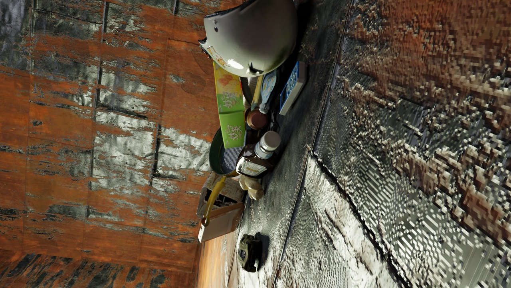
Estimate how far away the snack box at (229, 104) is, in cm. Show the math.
Endpoints: (215, 61), (224, 148)
True span ≈ 24.7 cm
Span in the image = sqrt((224 - 215)^2 + (148 - 61)^2) = 87 px
Focal length ≈ 370 px
Depth = focal length * true span / span in the image = 370 * 24.7 / 87 = 105.0 cm
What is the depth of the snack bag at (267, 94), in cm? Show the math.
Endpoints: (277, 69), (262, 113)
True span ≈ 11.6 cm
Span in the image = sqrt((277 - 262)^2 + (113 - 69)^2) = 46 px
Depth = focal length * true span / span in the image = 370 * 11.6 / 46 = 93.3 cm
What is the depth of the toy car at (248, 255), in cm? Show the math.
Endpoints: (253, 235), (247, 271)
True span ≈ 8.4 cm
Span in the image = sqrt((253 - 247)^2 + (271 - 235)^2) = 36 px
Depth = focal length * true span / span in the image = 370 * 8.4 / 36 = 86.3 cm
